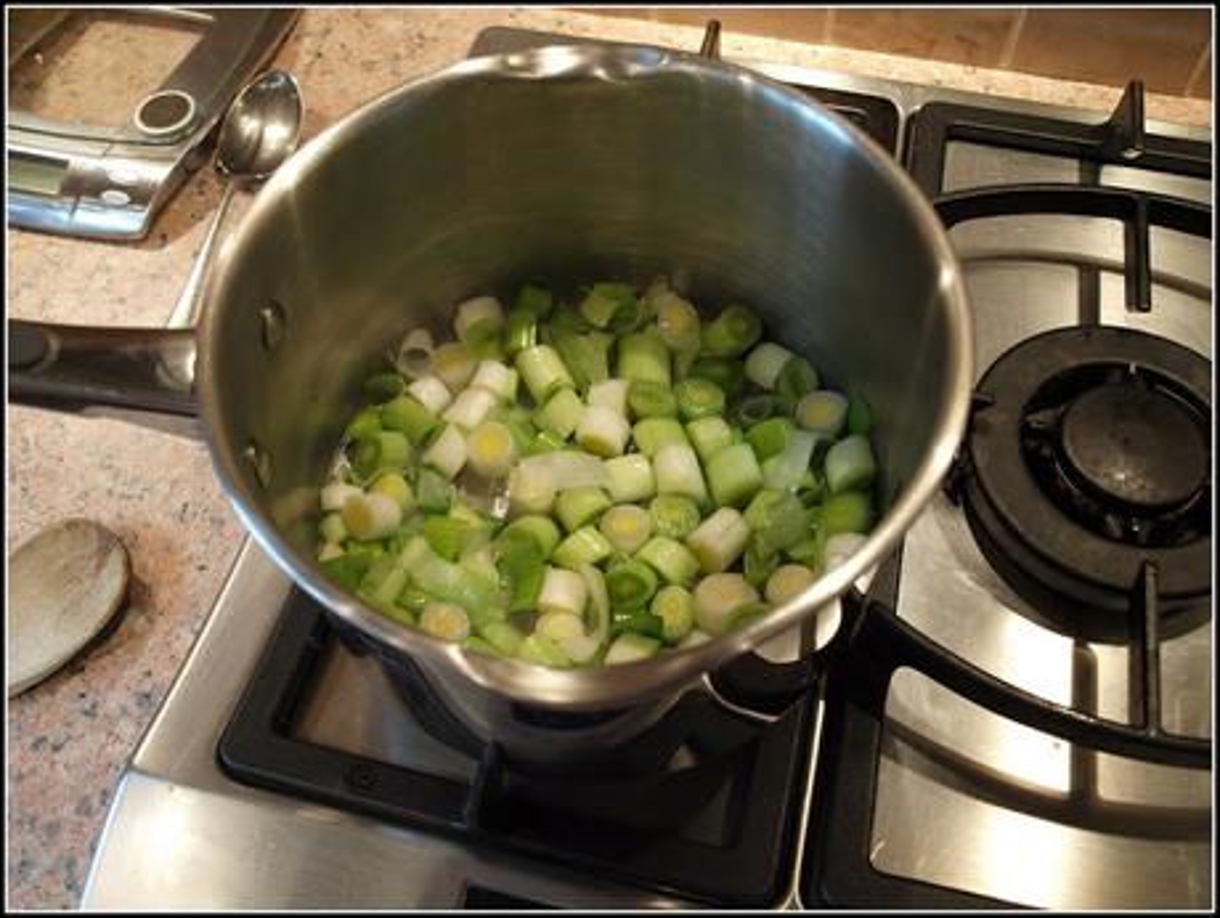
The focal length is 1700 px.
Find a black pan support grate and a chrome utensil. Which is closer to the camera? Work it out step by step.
Black pan support grate: pixel (881, 616), depth ~ 46.8 cm
Chrome utensil: pixel (245, 163), depth ~ 59.9 cm
Comparison: 46.8 < 59.9
Closer to the camera: black pan support grate
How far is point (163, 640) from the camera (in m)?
0.506
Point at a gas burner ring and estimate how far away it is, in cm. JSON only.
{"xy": [1086, 476], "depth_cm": 48.9}
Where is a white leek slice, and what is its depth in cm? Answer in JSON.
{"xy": [568, 470], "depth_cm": 52.1}
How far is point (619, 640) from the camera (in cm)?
48.8
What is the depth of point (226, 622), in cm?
49.4
